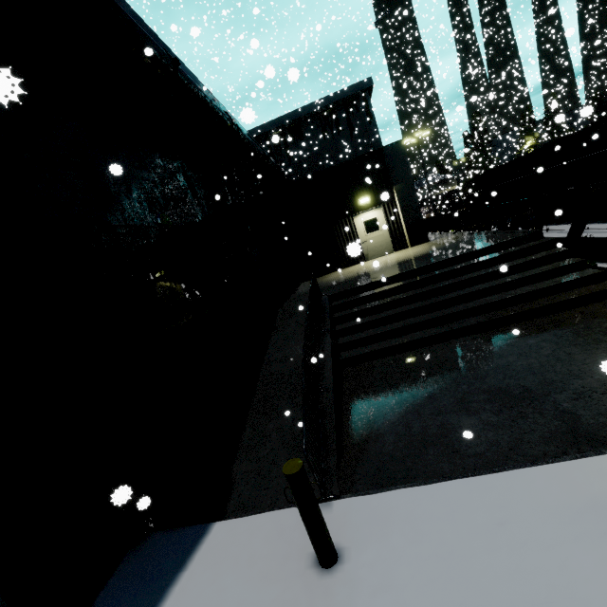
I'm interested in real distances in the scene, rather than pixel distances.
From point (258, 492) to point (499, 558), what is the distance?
3045mm

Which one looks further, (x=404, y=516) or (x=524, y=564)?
(x=404, y=516)

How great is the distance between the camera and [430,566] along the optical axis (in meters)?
2.81

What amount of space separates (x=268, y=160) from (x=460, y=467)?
1828cm

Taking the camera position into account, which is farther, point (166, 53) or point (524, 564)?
point (166, 53)

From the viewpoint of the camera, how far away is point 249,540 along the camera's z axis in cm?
373

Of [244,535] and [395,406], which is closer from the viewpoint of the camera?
[244,535]

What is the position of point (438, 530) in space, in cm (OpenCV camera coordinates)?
(138, 232, 311)

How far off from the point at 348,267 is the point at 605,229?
10.6m

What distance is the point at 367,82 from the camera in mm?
27391

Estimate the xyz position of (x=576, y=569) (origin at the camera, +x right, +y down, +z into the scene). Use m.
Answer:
(2.20, 2.15, 2.45)

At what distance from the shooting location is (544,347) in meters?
5.73

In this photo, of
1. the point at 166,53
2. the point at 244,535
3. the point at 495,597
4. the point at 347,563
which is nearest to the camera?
the point at 495,597

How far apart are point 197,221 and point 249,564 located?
9541 millimetres

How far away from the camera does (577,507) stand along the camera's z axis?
289 cm

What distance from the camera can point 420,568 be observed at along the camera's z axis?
2818 millimetres

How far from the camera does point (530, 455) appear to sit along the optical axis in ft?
12.0

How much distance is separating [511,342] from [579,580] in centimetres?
466

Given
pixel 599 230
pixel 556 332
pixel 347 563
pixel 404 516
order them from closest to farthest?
pixel 347 563, pixel 404 516, pixel 556 332, pixel 599 230

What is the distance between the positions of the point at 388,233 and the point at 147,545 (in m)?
14.9

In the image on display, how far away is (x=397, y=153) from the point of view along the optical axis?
47.8 ft

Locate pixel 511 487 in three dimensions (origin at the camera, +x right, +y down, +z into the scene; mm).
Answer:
(2241, 1986, 3268)

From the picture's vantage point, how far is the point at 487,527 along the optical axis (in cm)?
298
